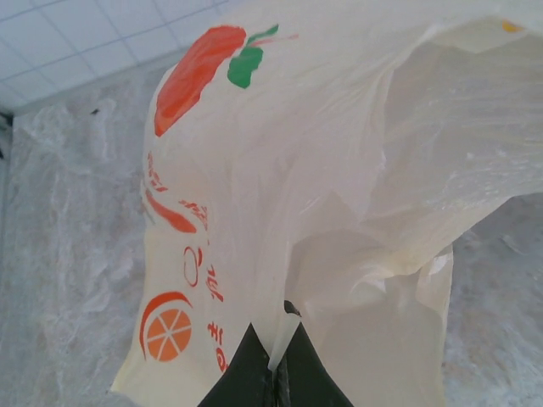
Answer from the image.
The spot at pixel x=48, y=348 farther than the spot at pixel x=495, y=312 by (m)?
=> 0.079
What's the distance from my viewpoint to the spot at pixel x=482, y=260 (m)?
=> 0.338
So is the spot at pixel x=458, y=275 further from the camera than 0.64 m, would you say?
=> no
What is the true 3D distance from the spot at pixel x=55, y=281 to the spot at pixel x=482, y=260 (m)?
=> 0.506
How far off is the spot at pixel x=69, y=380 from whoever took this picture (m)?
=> 0.382
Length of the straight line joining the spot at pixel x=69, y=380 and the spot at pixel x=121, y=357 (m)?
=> 0.069
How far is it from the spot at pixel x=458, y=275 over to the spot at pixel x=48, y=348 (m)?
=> 0.477
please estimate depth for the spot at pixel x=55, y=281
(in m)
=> 0.427
